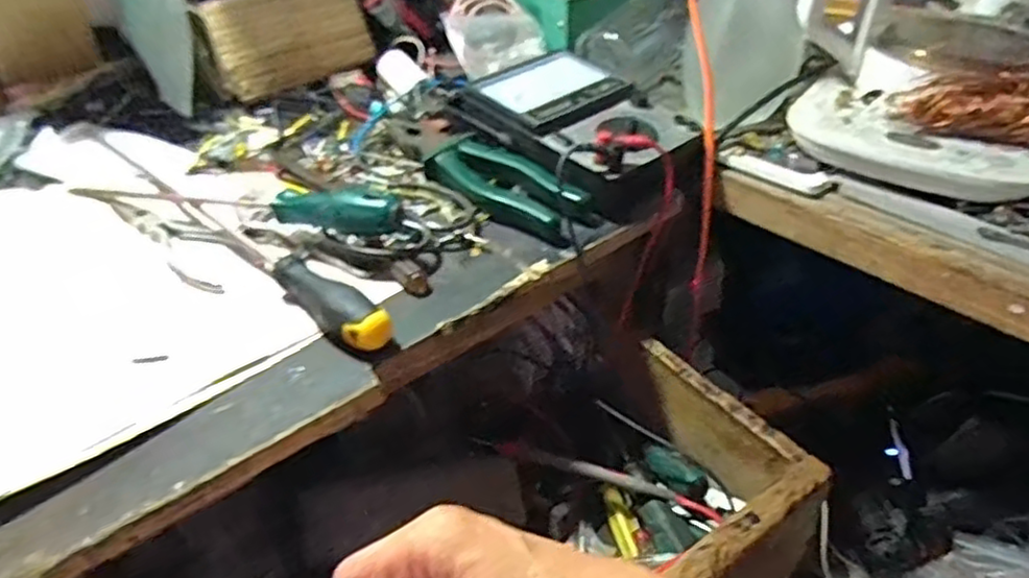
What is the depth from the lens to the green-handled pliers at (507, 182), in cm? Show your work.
Edges: (392, 119), (584, 226)
True size parallel to the image plane ≈ 16.8 cm
Size in pixels = √((584 - 392)² + (226 - 119)²) = 220 px
Focal length ≈ 700 px
Distance from the camera = focal length · true size / size in pixels = 700 · 16.8 / 220 = 53.5 cm
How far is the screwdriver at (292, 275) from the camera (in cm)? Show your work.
Edges: (97, 131), (381, 348)
True size parallel to the image plane ≈ 25.5 cm
Size in pixels = √((381 - 97)² + (348 - 131)²) = 357 px
Distance from the camera = focal length · true size / size in pixels = 700 · 25.5 / 357 = 50.0 cm
